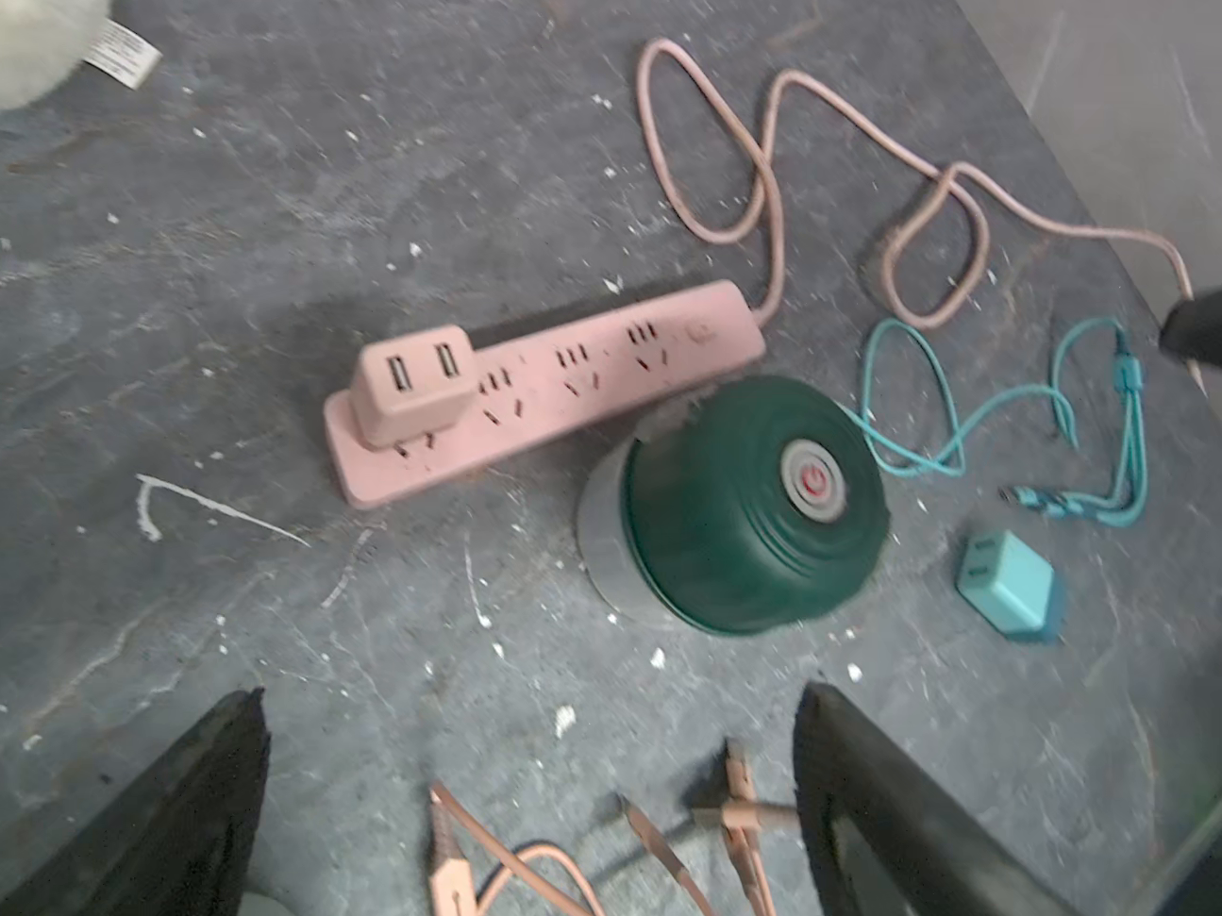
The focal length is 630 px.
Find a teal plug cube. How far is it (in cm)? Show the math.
Position in the image: (1005, 576)
Edge pixels: (985, 617), (1044, 558)
Span in the image = sqrt((1044 - 985)^2 + (617 - 558)^2) = 83 px
Actual span ≈ 4.6 cm
Depth = focal length * actual span / span in the image = 630 * 4.6 / 83 = 34.9 cm
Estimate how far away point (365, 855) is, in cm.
22.9
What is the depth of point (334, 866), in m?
0.225
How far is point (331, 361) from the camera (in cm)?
28.9
